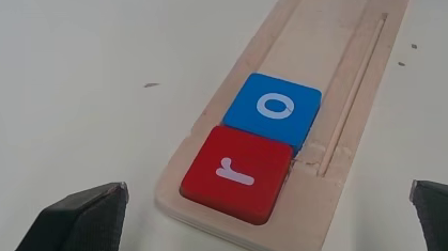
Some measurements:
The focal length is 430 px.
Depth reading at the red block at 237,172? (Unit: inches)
5.6

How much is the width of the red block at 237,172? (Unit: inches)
1.2

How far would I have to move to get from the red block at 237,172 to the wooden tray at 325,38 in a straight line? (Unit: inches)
3.7

